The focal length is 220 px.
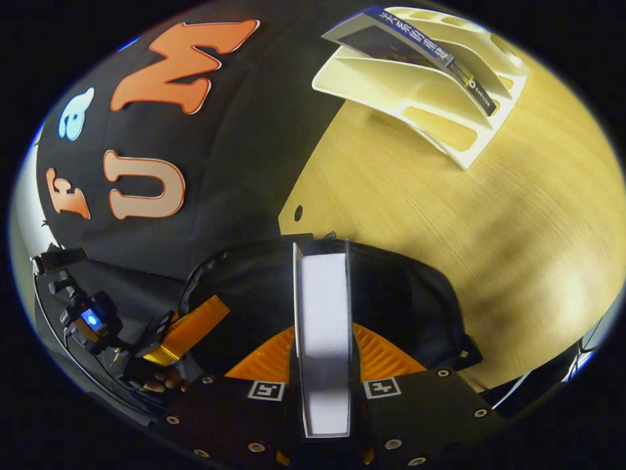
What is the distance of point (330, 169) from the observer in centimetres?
53.1

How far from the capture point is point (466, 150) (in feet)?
0.706

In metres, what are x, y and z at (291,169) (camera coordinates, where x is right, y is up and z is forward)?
(-0.071, 0.244, 0.656)

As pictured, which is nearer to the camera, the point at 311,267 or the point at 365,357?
the point at 365,357

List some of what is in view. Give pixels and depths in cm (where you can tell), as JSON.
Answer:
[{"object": "book", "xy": [323, 326], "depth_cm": 11.6}, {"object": "schoolbag", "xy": [407, 294]}]

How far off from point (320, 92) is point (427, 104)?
320 millimetres

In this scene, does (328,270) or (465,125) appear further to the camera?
(465,125)

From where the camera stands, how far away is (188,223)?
65.1cm

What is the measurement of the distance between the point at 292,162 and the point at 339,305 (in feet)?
1.990

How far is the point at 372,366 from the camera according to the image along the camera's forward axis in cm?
8.1

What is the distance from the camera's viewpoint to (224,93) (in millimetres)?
366

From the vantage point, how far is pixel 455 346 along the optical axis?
0.560 feet

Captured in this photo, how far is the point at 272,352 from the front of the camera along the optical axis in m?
0.100

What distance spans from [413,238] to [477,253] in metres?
0.108

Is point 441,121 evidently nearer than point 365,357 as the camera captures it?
No

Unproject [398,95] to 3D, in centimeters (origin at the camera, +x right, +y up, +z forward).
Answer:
(16.4, 31.1, 29.6)

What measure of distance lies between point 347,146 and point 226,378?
53.6cm

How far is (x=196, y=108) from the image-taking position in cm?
36.9
